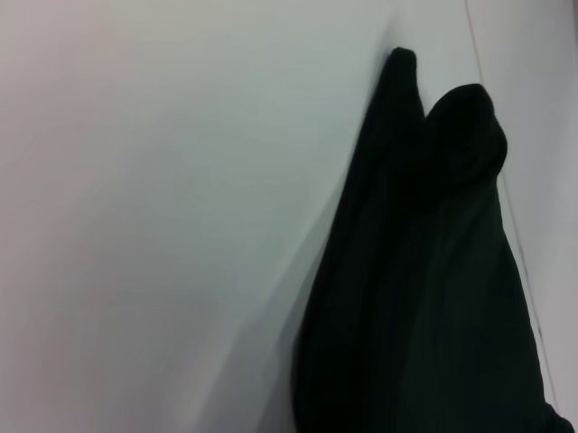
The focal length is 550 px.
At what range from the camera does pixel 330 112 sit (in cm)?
22.4

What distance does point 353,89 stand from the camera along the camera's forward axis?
239 mm

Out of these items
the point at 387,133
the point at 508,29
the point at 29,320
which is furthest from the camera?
the point at 508,29

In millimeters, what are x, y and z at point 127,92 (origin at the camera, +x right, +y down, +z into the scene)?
(-40, -33, 143)

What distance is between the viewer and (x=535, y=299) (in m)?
0.574

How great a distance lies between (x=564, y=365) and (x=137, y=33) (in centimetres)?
79.7

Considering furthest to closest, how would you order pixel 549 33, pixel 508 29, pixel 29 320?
pixel 549 33
pixel 508 29
pixel 29 320

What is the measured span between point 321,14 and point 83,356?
15.3 centimetres

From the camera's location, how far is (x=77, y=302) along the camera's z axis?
0.134 meters

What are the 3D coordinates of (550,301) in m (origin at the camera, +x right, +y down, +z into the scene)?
(0.318, 0.098, 0.661)

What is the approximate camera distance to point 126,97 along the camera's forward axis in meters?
0.143

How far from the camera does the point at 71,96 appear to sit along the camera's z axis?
13.1 centimetres

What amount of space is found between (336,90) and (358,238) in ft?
0.205

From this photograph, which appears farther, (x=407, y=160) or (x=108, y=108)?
(x=407, y=160)

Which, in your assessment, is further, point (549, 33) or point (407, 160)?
point (549, 33)

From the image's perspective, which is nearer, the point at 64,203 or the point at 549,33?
the point at 64,203

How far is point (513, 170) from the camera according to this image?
48.8 centimetres

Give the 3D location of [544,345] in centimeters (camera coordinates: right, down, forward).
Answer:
(29.5, 14.2, 62.8)

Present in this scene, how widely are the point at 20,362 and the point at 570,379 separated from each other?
34.06 inches

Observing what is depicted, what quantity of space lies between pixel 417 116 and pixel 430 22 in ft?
0.220

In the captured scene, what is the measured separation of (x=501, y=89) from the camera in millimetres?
452

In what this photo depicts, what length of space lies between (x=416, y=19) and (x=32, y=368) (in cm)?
25.2

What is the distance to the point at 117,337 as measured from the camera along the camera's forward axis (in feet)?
0.469
